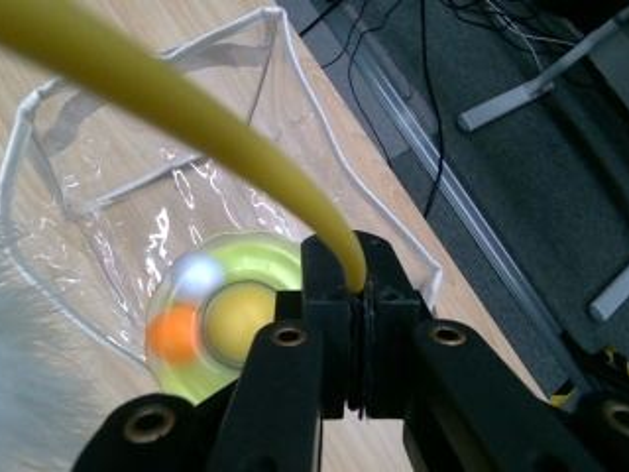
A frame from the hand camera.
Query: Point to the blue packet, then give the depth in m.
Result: not found
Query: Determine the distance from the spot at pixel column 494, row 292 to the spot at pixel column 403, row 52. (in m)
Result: 0.87 m
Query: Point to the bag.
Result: column 136, row 185
